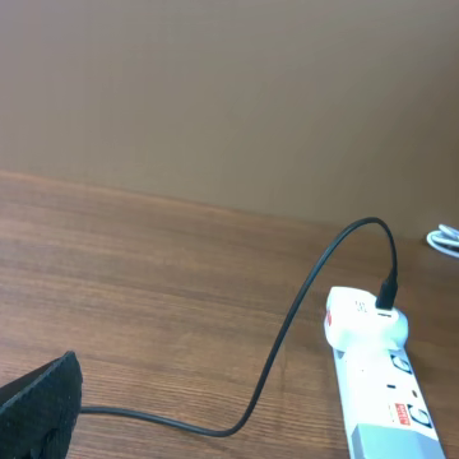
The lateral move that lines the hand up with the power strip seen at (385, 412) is 7.4 cm right.
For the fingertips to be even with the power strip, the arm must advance 14.4 cm.
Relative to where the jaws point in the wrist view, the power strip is 17.3 cm down.
